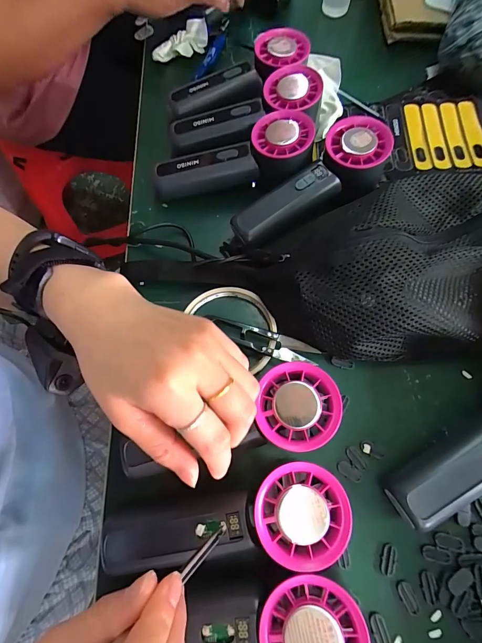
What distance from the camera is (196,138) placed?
33.5 cm

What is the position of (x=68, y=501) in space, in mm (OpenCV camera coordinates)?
(-146, 153, 276)

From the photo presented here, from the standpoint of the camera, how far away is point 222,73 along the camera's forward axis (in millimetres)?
345

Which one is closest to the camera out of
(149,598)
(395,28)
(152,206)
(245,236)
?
(149,598)

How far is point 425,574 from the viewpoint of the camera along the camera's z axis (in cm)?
22.7

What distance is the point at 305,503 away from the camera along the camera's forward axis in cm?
19.8

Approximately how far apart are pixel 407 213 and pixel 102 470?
14.11 inches

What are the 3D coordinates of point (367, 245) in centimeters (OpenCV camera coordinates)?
(9.2, -5.5, 23.7)

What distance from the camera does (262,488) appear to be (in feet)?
0.66

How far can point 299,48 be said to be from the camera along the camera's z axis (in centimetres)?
34.4

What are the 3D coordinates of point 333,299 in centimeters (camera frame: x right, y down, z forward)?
(7.0, -1.7, 24.7)

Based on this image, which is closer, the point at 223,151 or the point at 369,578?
the point at 369,578

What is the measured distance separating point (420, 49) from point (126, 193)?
1.03 meters

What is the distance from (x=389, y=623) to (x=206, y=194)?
1.231 feet

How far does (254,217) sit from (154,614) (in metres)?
0.27

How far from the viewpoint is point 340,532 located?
0.637 ft

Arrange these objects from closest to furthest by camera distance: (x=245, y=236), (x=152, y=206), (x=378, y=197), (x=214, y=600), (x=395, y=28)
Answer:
(x=214, y=600) < (x=378, y=197) < (x=245, y=236) < (x=152, y=206) < (x=395, y=28)

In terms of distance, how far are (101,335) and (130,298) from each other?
0.03 metres

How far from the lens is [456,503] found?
0.22 metres

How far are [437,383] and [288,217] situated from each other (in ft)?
0.63

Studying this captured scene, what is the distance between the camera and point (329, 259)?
0.802 feet
